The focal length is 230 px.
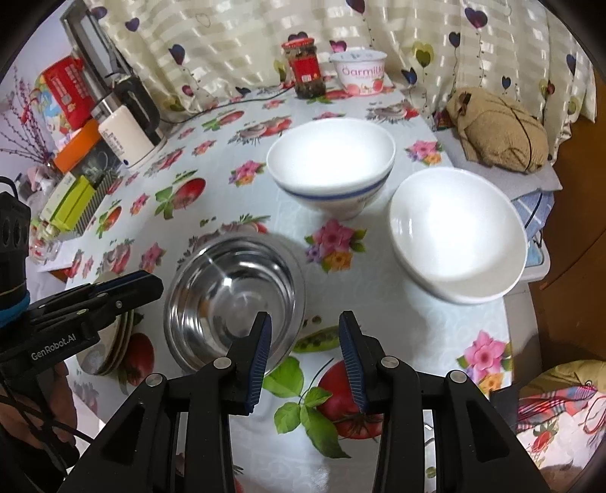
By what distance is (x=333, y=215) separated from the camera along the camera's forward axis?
0.755 feet

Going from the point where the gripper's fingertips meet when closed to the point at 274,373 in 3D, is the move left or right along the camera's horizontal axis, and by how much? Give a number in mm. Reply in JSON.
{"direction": "left", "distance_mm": 23}

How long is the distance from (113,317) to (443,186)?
260 millimetres

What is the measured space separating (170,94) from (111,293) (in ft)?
2.081

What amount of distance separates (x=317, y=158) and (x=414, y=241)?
0.125 metres

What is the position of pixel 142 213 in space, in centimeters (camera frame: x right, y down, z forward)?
(-28.5, -7.9, 34.1)

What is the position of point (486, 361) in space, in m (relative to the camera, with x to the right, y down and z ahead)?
(0.146, 0.083, 0.128)

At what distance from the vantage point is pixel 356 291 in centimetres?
18.9

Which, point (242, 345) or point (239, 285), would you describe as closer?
point (242, 345)

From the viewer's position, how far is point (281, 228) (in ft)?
0.787

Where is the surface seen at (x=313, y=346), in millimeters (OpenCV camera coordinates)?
(8, 69, 175)

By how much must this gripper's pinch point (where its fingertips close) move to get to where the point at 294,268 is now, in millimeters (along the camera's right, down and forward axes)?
(-7, -29, 38)

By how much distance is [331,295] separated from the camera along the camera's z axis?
0.192 metres

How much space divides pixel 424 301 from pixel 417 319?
0.016 m

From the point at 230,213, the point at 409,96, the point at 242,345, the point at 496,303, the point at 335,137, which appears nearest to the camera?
the point at 242,345

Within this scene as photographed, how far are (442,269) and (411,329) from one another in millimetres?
59

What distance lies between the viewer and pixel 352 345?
3.56 inches

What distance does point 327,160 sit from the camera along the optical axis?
0.717 ft

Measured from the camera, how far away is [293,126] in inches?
13.77

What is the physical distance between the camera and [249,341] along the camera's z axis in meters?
0.092

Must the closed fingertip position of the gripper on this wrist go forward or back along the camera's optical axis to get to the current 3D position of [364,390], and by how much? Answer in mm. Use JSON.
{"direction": "back", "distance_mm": 61}

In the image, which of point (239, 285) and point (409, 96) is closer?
point (239, 285)

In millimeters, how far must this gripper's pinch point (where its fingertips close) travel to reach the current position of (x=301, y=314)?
22

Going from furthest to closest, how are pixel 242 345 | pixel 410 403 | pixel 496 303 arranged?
pixel 496 303 → pixel 242 345 → pixel 410 403

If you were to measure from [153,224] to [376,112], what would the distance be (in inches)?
16.08

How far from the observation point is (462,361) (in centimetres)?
13.6

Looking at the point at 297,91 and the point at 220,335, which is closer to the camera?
the point at 220,335
